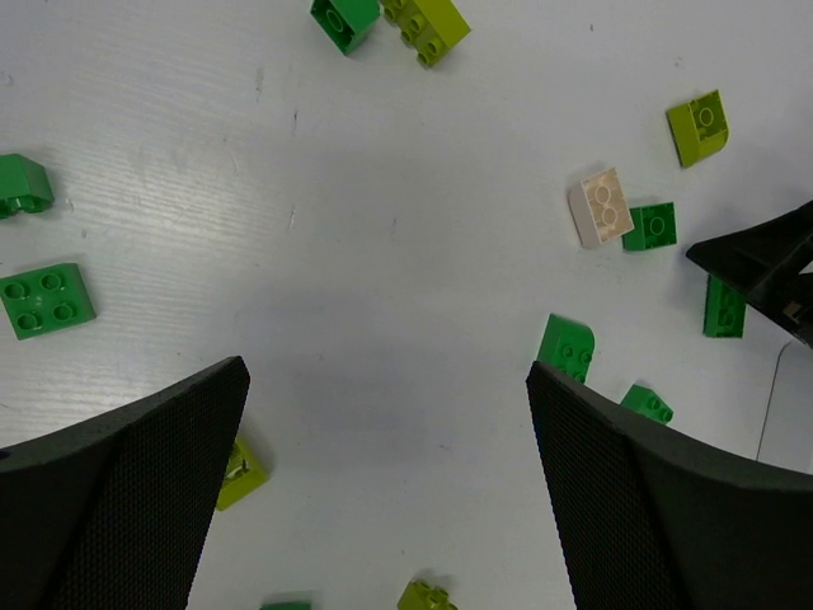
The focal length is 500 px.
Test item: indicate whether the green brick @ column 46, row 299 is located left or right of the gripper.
left
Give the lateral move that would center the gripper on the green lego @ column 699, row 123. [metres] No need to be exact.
right by 0.22m
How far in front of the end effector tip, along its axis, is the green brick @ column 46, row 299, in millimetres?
about 77mm
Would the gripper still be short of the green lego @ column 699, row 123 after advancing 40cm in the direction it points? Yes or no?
no
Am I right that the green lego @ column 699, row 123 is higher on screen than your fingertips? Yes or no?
yes
